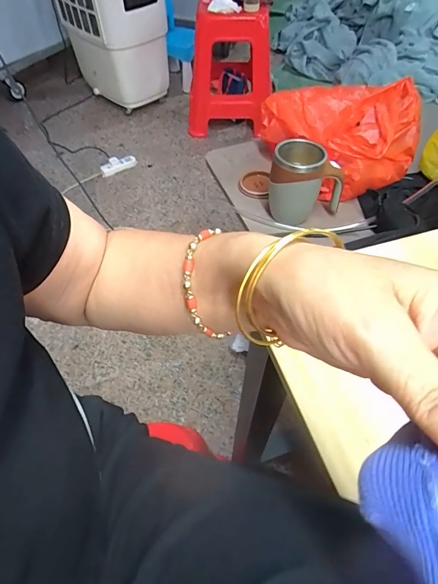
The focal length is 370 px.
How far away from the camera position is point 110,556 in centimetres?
23.4

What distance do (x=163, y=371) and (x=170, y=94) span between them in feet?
5.271

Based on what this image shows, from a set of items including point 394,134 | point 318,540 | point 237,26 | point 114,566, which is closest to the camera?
point 318,540

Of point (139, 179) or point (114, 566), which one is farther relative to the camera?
point (139, 179)

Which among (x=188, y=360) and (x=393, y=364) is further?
(x=188, y=360)

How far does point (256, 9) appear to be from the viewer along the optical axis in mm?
1418

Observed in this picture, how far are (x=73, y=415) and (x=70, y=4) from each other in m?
2.028

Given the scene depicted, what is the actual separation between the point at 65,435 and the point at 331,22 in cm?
255.0

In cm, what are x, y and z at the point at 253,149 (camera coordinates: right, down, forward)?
(7.8, -32.6, 84.1)

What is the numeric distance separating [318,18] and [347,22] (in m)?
0.331

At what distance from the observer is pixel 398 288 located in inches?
5.44

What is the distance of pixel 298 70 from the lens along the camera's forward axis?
215.0 cm

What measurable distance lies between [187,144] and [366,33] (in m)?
1.374

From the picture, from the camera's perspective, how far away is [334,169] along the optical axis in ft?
2.070

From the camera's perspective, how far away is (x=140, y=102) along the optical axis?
1828 mm

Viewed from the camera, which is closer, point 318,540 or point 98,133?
point 318,540

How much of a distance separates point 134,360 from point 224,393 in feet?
0.966

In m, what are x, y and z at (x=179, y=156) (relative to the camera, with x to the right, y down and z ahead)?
(-0.180, -0.624, 1.692)

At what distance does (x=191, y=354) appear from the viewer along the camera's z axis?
1133mm

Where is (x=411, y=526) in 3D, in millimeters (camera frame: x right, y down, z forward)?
(62, 75, 118)

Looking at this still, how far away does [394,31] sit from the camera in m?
1.644

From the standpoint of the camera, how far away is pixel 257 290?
175 millimetres

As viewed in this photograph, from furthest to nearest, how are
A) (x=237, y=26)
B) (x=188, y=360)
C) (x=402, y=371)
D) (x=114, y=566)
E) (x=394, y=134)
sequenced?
(x=237, y=26) > (x=188, y=360) > (x=394, y=134) > (x=114, y=566) > (x=402, y=371)
